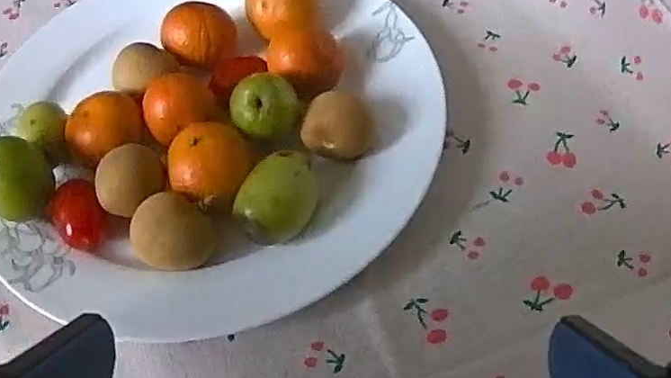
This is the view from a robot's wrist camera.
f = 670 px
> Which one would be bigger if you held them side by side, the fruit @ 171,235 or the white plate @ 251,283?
The white plate
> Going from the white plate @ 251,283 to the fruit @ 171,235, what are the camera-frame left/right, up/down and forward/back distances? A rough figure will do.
27 mm left, 16 mm up, 1 mm back
